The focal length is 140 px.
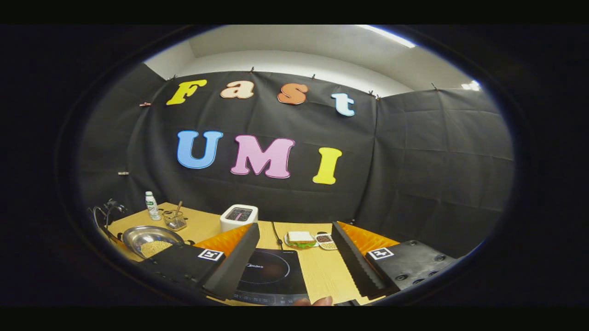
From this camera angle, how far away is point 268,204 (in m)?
0.812

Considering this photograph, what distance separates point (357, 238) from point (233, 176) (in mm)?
787

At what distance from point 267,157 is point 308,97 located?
20.45 inches

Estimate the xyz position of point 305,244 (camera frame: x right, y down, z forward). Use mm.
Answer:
(44, 310, 499)

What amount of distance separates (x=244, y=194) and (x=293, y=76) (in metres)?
0.973

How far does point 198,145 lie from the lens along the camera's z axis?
2.343 feet

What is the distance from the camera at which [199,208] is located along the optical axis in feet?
2.483

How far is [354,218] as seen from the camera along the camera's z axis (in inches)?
35.89

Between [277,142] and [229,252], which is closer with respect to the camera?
[229,252]

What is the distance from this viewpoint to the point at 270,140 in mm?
765

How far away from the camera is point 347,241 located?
0.095m

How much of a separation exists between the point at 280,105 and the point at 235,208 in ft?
2.334

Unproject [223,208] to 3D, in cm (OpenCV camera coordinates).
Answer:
(-45.5, 23.3, 77.8)

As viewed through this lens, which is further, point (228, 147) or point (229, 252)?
point (228, 147)

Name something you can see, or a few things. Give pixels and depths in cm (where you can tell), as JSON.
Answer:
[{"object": "sandwich", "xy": [300, 239]}, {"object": "pot", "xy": [149, 239]}, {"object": "cooktop", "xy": [271, 271], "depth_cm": 30.8}]

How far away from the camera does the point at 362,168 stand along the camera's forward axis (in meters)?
0.861

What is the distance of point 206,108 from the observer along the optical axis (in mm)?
682
